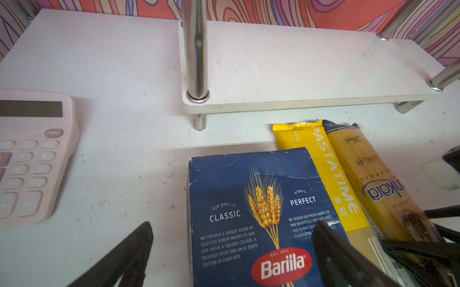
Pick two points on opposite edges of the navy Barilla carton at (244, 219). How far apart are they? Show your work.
Real size ~ 14.2 cm
Opposite edges: (188, 221), (337, 216)
Apparent size = sqrt((337 - 188)**2 + (221 - 216)**2) = 149 px
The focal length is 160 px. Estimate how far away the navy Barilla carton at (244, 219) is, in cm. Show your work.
Depth = focal length * real size / apparent size = 160 * 14.2 / 149 = 15.2 cm
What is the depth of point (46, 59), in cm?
28.5
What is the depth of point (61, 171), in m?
0.189
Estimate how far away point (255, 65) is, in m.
0.262
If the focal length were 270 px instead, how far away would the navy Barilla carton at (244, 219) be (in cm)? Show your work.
Depth = focal length * real size / apparent size = 270 * 14.2 / 149 = 25.7 cm
